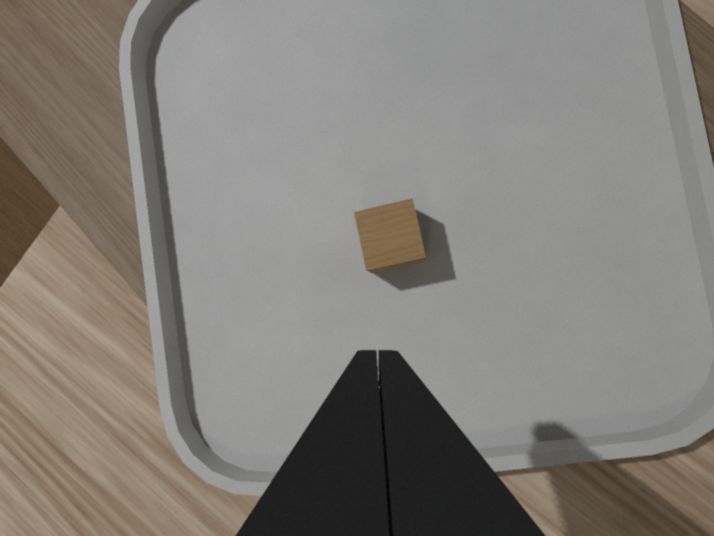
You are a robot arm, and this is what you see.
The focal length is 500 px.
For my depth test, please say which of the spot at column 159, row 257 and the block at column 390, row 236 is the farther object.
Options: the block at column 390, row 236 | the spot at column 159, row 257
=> the spot at column 159, row 257
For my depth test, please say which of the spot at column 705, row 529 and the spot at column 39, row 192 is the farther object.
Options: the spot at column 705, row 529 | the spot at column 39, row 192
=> the spot at column 39, row 192
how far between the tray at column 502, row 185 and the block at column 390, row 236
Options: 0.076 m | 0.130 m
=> 0.076 m
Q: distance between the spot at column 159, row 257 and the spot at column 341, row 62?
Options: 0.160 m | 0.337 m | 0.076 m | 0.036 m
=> 0.160 m
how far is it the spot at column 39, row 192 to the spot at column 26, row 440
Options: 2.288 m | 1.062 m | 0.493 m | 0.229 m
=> 1.062 m
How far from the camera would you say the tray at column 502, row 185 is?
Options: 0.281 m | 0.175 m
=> 0.281 m
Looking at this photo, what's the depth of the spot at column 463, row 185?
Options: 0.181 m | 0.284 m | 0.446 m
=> 0.284 m
